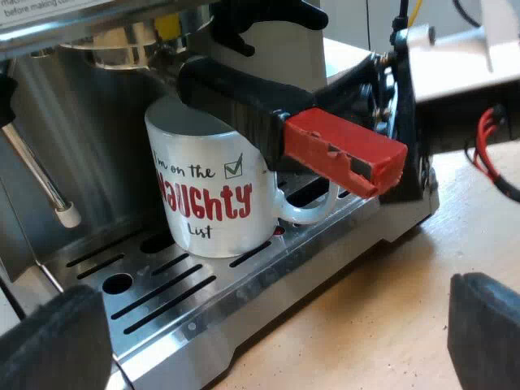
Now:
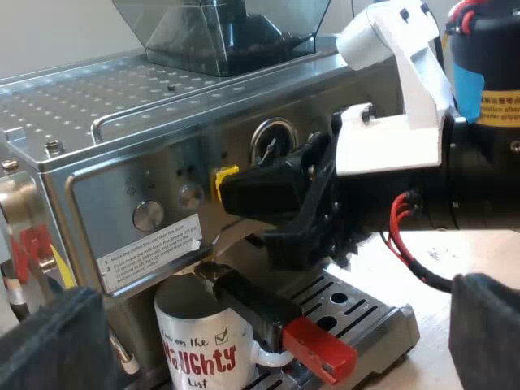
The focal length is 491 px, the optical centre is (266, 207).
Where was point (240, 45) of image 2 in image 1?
out of view
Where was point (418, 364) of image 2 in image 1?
[435, 236]
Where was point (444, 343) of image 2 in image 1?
[465, 213]
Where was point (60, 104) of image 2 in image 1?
out of view
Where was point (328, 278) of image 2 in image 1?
hidden
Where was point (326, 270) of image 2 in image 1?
hidden
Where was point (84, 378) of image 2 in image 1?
on the gripper
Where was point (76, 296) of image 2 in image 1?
on the gripper
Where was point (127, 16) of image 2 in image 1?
out of view
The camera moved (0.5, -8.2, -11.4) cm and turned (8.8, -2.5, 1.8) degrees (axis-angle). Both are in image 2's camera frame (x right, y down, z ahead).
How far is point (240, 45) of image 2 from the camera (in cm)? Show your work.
In image 1: out of view, so can't triangulate
Depth by eye ≈ 37.3 cm
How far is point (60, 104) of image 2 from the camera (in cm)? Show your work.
In image 1: out of view, so can't triangulate
Depth by eye ≈ 34.9 cm
